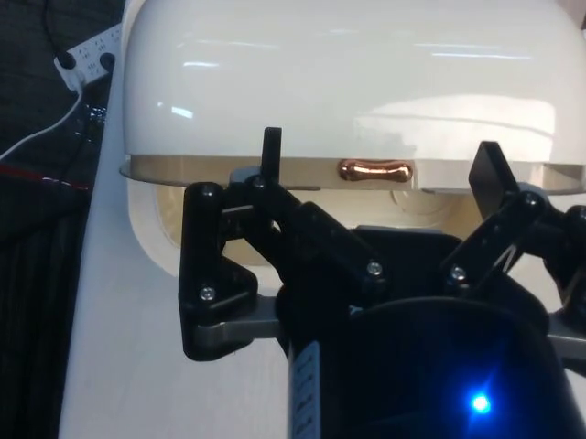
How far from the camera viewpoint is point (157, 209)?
464mm

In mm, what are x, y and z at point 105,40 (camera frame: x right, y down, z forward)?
(-438, -438, 1303)

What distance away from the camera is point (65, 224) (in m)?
1.293

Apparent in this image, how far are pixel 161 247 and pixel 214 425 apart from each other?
29.4 cm

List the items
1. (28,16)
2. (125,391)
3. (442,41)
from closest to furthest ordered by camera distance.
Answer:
(442,41)
(125,391)
(28,16)

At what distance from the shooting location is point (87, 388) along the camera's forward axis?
65.2cm

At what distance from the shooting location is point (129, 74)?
342 millimetres

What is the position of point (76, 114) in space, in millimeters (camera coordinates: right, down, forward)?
(-519, -273, 1337)

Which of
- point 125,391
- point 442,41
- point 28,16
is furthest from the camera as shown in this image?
point 28,16

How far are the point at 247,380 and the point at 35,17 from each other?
1.072m

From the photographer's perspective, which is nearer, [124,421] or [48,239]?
[124,421]

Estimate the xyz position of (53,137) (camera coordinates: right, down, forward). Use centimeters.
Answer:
(-57.8, -22.0, 134.6)

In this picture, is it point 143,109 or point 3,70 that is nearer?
point 143,109

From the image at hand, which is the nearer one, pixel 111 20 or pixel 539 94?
pixel 539 94

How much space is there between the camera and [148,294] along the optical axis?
0.632m

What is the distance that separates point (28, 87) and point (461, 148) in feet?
4.152

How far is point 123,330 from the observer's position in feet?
2.098

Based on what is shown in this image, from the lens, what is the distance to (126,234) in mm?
619

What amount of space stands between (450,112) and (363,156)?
5.7cm

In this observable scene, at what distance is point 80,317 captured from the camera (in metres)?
0.640

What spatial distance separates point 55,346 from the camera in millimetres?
1346

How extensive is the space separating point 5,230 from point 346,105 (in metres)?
1.298

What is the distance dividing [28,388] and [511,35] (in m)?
1.387
